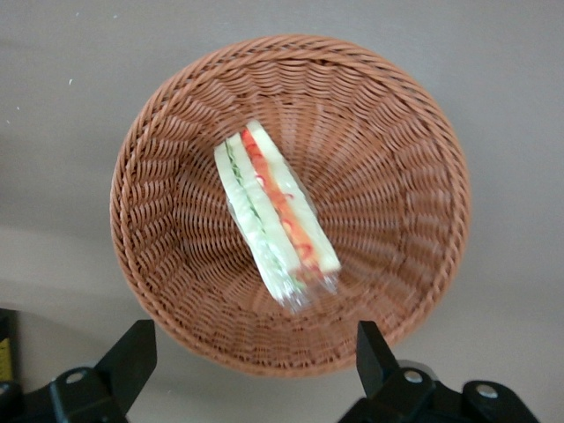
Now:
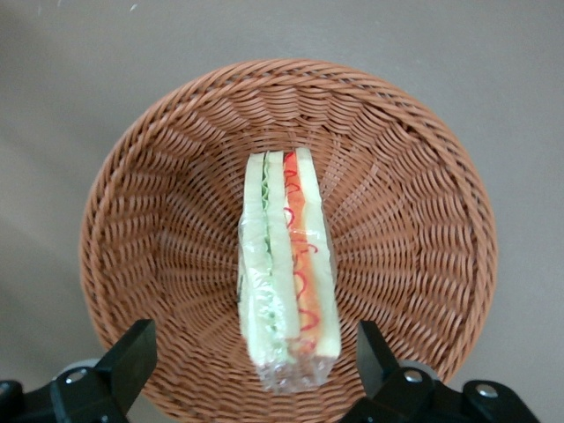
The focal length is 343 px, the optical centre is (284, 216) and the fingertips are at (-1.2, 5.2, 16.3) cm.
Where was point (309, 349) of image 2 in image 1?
[313, 271]
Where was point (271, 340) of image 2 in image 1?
[280, 277]
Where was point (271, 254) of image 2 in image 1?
[258, 216]
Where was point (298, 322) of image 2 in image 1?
[297, 256]
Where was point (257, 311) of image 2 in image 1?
[262, 261]
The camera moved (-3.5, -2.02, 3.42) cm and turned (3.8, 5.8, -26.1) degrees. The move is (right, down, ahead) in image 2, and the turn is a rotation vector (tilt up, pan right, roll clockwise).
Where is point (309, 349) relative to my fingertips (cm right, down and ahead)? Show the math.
In image 1: (313, 271)
Lens distortion: small
With the camera's turn undone = (313, 271) rotated by (-3.8, -5.8, 26.1) degrees = (247, 293)
Parallax in x = 247 - 309 = -62 px
Pixels from centre = 247 - 284 = -37 px
Depth = (focal length * move right - pixels from centre * move ahead) / parallax = (343 * (-3.5) - (-37) * 3.42) / (-62) = (-1200.5 - (-126.54)) / (-62) = -1073.96 / (-62) = 17.3 cm
Right of the camera = (x - centre x) * depth / focal length = (309 - 284) * 17.3 / 343 = 1.3 cm
Down from the camera = (y - centre y) * depth / focal length = (349 - 216) * 17.3 / 343 = 6.7 cm
Offset = (right, down, depth) - fingertips = (1.3, 6.7, 17.3) - (-1.2, 5.2, 16.3) = (2.5, 1.5, 1.0) cm
Is that point where the fingertips would close? maybe
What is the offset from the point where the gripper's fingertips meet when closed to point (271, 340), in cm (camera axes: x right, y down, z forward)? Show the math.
In image 1: (280, 277)
Lens distortion: small
With the camera's turn undone = (280, 277) rotated by (-3.8, -5.8, 26.1) degrees = (214, 285)
Parallax in x = 214 - 271 = -57 px
Pixels from centre = 214 - 284 = -70 px
Depth = (focal length * move right - pixels from centre * move ahead) / parallax = (343 * (-3.5) - (-70) * 3.42) / (-57) = (-1200.5 - (-239.4)) / (-57) = -961.1 / (-57) = 16.9 cm
Right of the camera = (x - centre x) * depth / focal length = (271 - 284) * 16.9 / 343 = -0.6 cm
Down from the camera = (y - centre y) * depth / focal length = (340 - 216) * 16.9 / 343 = 6.1 cm
Offset = (right, down, depth) - fingertips = (-0.6, 6.1, 16.9) - (-1.2, 5.2, 16.3) = (0.6, 0.9, 0.6) cm
Is that point where the fingertips would close? maybe
